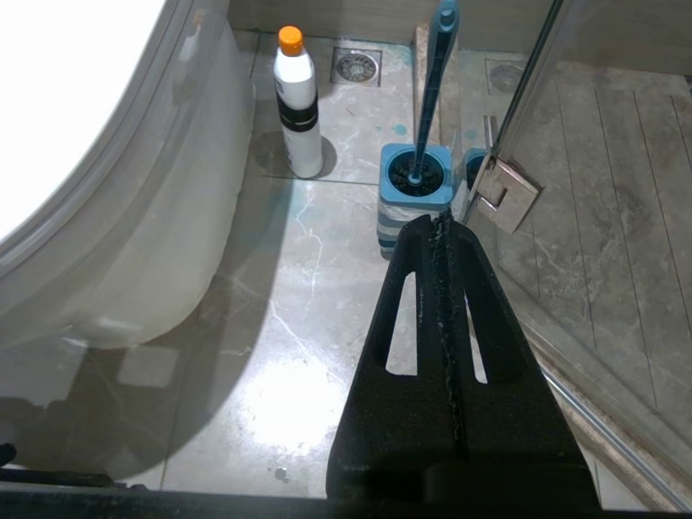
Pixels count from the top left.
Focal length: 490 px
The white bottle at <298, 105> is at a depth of 651 mm.
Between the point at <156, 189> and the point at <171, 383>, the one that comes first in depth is the point at <156, 189>.
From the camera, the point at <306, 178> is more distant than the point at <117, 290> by 285 mm.
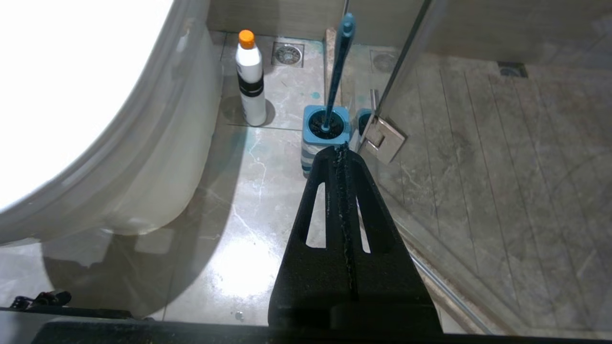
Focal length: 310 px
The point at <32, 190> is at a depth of 275 mm.
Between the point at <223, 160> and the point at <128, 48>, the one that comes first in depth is the point at <128, 48>.
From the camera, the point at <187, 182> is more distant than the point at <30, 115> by 377 mm.
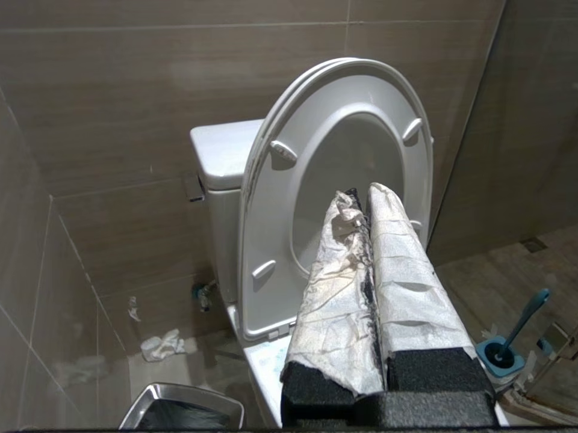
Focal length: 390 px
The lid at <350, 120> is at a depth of 583 mm.
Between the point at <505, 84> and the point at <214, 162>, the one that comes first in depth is the point at <214, 162>.
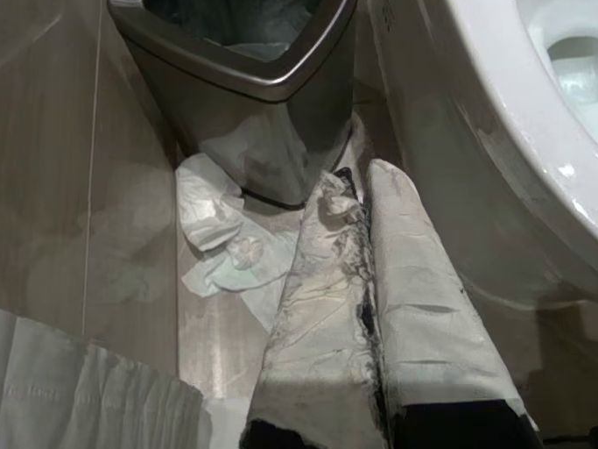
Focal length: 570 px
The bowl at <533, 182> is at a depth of 361 mm.
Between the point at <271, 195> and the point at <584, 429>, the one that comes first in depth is the point at <584, 429>.
